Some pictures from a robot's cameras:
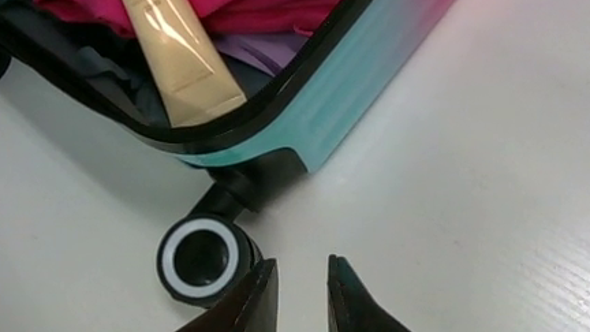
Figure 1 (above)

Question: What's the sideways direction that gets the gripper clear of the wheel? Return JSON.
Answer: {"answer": "right"}

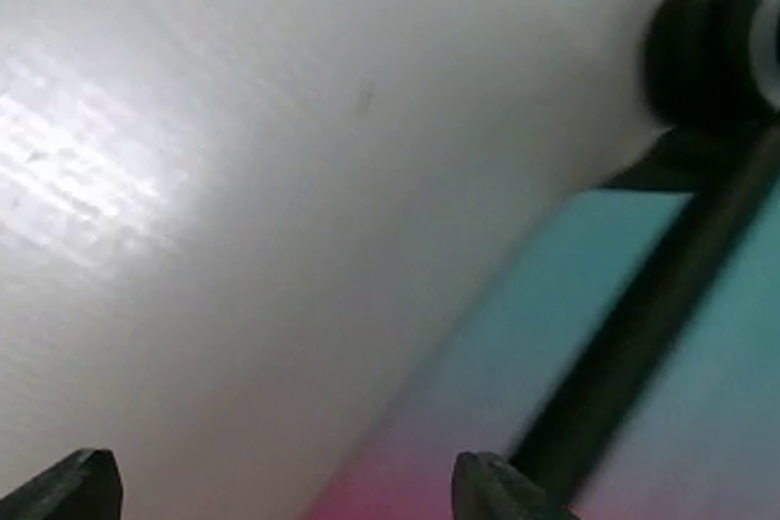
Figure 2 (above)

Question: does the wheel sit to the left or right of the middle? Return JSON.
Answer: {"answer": "right"}

